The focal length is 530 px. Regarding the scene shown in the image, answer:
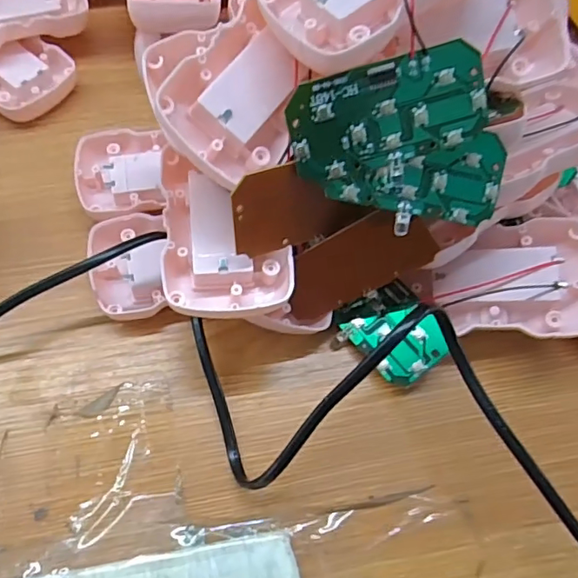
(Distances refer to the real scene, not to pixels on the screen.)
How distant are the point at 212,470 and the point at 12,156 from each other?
0.701ft

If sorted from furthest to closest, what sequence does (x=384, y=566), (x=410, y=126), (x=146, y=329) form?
(x=146, y=329) > (x=384, y=566) > (x=410, y=126)

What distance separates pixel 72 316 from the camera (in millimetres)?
256

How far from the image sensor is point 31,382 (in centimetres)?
24.1

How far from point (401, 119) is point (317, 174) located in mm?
37

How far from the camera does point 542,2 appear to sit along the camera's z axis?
22.9 centimetres

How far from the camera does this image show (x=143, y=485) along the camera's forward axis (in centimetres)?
22.8

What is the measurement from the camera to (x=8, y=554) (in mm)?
208

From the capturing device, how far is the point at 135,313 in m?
0.253

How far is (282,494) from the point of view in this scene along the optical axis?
235mm

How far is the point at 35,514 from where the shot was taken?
8.60 inches

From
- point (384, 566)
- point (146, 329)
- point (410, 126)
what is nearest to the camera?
point (410, 126)

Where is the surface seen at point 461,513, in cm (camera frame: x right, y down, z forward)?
(7.4, 9.7, 24.2)

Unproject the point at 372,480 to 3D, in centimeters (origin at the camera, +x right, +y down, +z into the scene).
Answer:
(3.6, 8.5, 24.5)

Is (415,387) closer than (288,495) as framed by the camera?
No

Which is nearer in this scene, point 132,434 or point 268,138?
point 268,138

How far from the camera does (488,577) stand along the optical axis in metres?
0.232

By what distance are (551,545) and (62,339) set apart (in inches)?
9.36

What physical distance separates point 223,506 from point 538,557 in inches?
5.29

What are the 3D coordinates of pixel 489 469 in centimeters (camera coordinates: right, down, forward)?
(8.9, 8.1, 25.1)

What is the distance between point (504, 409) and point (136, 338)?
181 mm

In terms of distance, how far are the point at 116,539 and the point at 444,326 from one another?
0.534 feet

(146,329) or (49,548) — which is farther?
(146,329)
